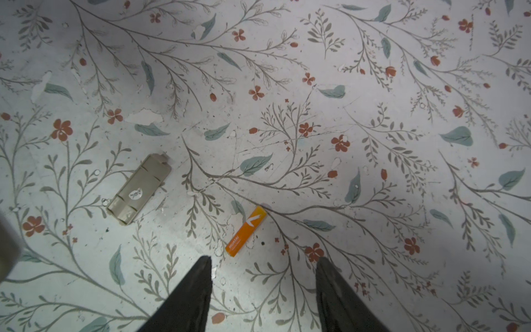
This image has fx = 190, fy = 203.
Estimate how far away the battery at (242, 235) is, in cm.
14.9
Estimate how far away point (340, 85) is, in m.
0.188
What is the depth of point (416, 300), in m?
0.158
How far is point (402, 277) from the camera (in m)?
0.160
